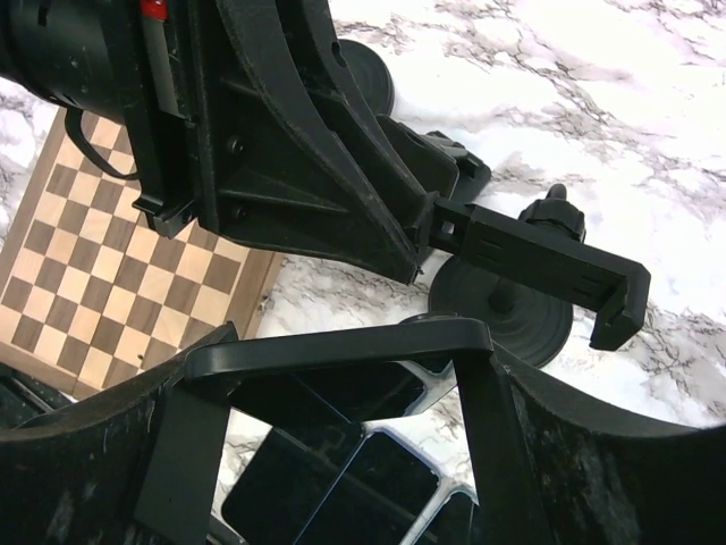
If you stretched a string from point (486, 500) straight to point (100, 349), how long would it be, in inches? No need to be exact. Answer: 16
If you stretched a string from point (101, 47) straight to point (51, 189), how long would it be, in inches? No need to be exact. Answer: 16
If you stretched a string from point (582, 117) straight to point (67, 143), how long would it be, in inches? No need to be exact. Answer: 20
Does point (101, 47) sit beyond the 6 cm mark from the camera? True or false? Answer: True.
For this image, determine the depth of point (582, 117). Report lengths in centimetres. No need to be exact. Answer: 38
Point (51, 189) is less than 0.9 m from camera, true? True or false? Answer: True.
